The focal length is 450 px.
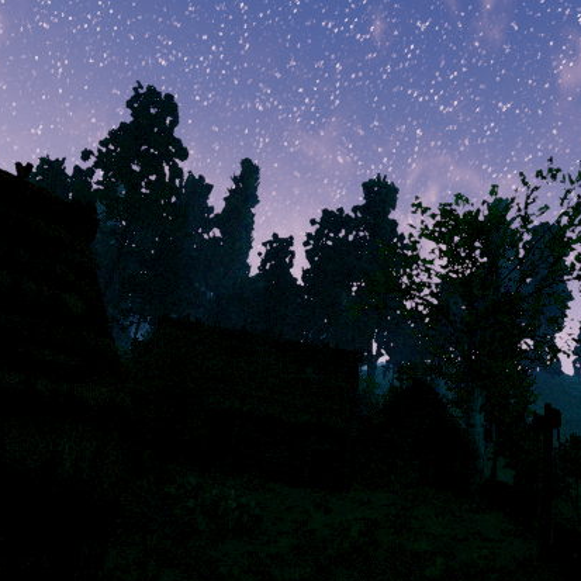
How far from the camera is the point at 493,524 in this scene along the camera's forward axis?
50.1 ft

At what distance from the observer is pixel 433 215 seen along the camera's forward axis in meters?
22.9

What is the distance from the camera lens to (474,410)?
21.5 meters

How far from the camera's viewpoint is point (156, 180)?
80.1m

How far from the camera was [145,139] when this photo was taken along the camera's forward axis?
265 ft

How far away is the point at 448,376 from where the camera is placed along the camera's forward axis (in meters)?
41.9

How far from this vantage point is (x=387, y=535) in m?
13.2
